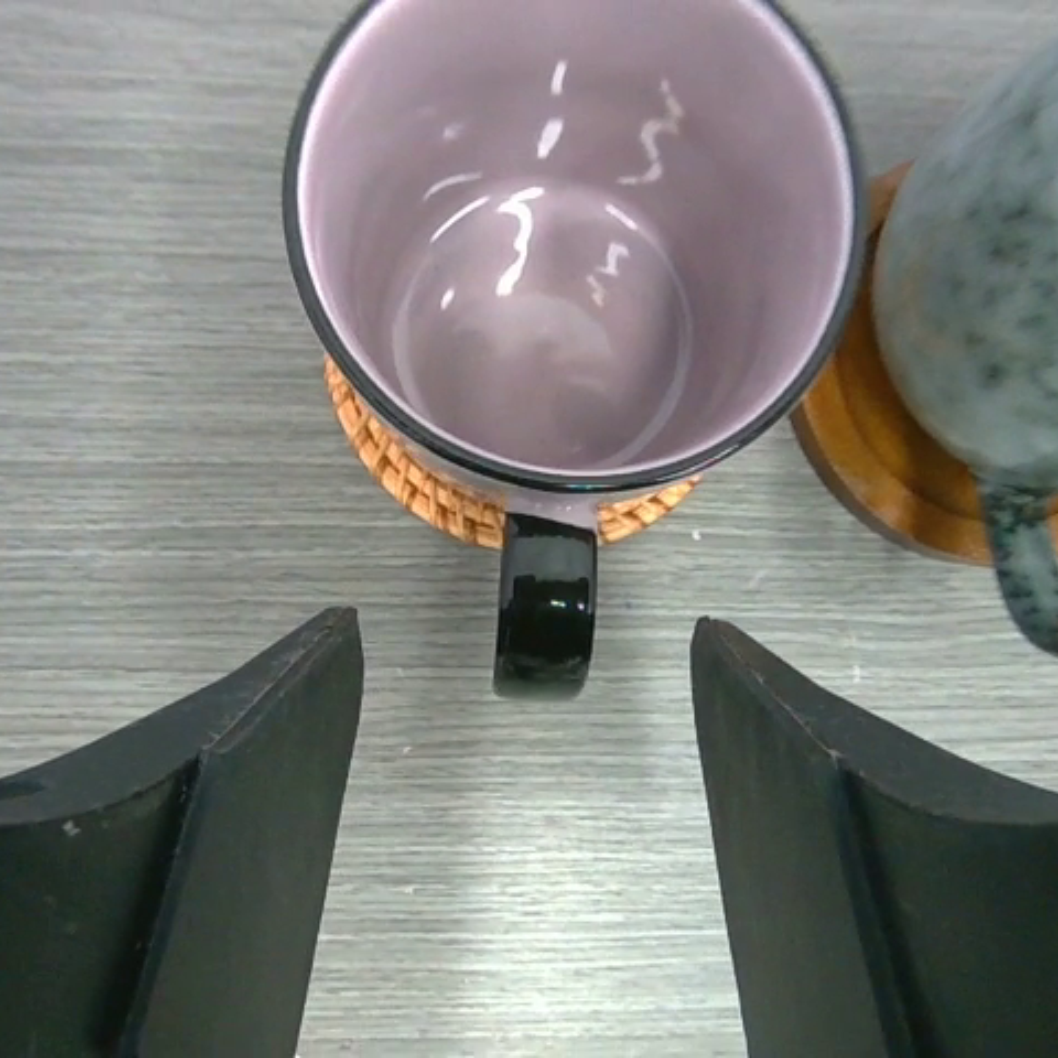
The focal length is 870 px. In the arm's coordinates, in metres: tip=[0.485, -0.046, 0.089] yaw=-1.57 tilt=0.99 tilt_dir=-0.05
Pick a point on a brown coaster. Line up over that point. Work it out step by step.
Brown coaster: pixel (871, 452)
Going straight down, the gripper lands at: (523, 631)
Offset right in the picture ~ 0.091 m
Offset up in the picture ~ 0.045 m
Picture right, in the arm's axes = (cos(yaw), sin(yaw)) = (cos(-1.57), sin(-1.57)) = (0.001, -1.000)
Picture up, in the arm's axes = (-sin(yaw), cos(yaw)) = (1.000, 0.001)
Move = offset right * picture right + offset up * picture up = 0.091 * (0.001, -1.000) + 0.045 * (1.000, 0.001) = (0.045, -0.091) m
Goal = tip + move = (0.485, -0.046) + (0.045, -0.091) = (0.530, -0.137) m
Distance to move = sqrt(0.045**2 + (-0.091)**2) = 0.102 m
Already lined up (within 0.02 m)? 0.102 >= 0.02, so no
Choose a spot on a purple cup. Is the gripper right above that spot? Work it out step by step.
Purple cup: pixel (576, 214)
Going straight down, the gripper lands at: (523, 631)
Offset right in the picture ~ 0.013 m
Offset up in the picture ~ 0.091 m
Picture right, in the arm's axes = (cos(yaw), sin(yaw)) = (cos(-1.57), sin(-1.57)) = (0.001, -1.000)
Picture up, in the arm's axes = (-sin(yaw), cos(yaw)) = (1.000, 0.001)
Move = offset right * picture right + offset up * picture up = 0.013 * (0.001, -1.000) + 0.091 * (1.000, 0.001) = (0.091, -0.013) m
Goal = tip + move = (0.485, -0.046) + (0.091, -0.013) = (0.576, -0.059) m
Distance to move = sqrt(0.091**2 + (-0.013)**2) = 0.092 m
Lined up (within 0.02 m)? 0.092 >= 0.02, so no
